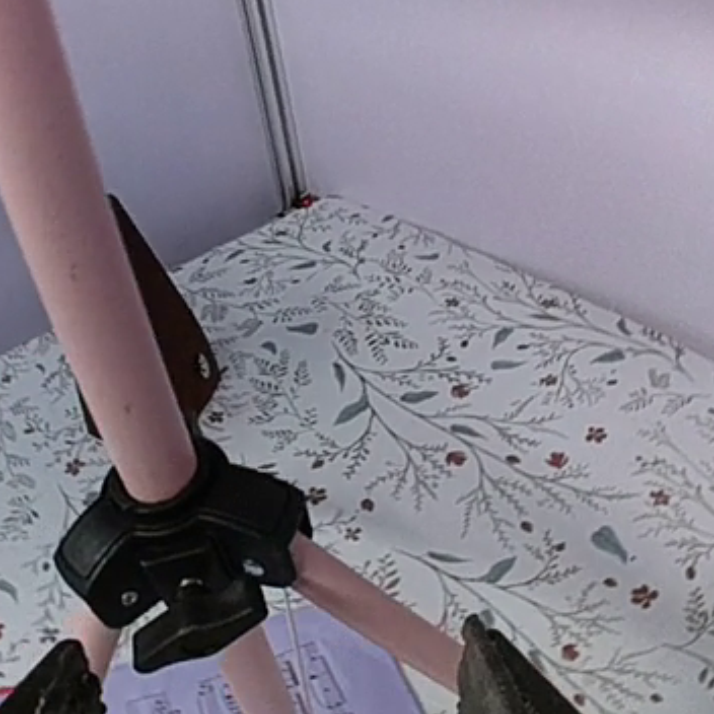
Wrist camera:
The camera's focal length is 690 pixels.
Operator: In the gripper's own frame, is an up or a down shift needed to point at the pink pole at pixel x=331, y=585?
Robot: down
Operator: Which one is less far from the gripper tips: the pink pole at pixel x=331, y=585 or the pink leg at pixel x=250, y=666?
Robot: the pink pole
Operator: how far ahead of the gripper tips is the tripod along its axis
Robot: 51 mm
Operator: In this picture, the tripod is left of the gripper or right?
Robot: left
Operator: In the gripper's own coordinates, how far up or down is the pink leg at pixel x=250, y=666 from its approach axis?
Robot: down: 97 mm
